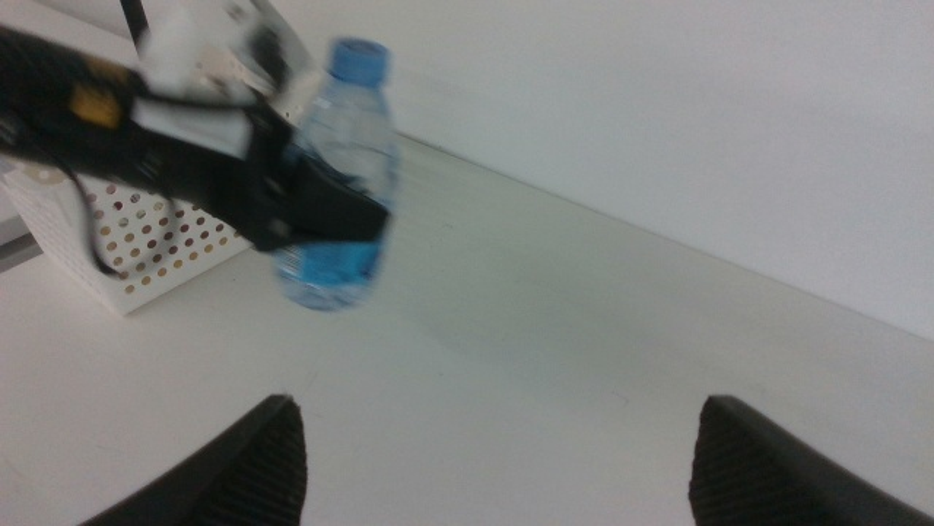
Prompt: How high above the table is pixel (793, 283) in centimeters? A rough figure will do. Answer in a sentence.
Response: Relative to the table, the height of pixel (793, 283) is 0 cm.

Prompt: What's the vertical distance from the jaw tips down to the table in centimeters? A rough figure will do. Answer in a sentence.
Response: To bring its tips level with the table, the hand must descend 30 cm.

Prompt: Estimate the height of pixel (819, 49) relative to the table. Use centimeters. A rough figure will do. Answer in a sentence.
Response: Pixel (819, 49) is 21 cm above the table.

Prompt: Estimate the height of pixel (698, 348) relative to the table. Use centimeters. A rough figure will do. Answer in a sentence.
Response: Pixel (698, 348) is 0 cm above the table.

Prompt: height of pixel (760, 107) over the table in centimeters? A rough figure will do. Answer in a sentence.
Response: Relative to the table, the height of pixel (760, 107) is 16 cm.

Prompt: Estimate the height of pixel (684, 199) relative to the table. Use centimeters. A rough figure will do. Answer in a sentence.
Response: Relative to the table, the height of pixel (684, 199) is 5 cm.

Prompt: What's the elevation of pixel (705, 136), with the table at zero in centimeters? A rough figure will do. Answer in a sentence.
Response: Relative to the table, the height of pixel (705, 136) is 12 cm.

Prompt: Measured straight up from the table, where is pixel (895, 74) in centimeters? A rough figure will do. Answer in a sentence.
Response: Pixel (895, 74) is 21 cm above the table.

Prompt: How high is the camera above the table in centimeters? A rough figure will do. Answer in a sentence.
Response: The lens's height over the table is 40 cm.

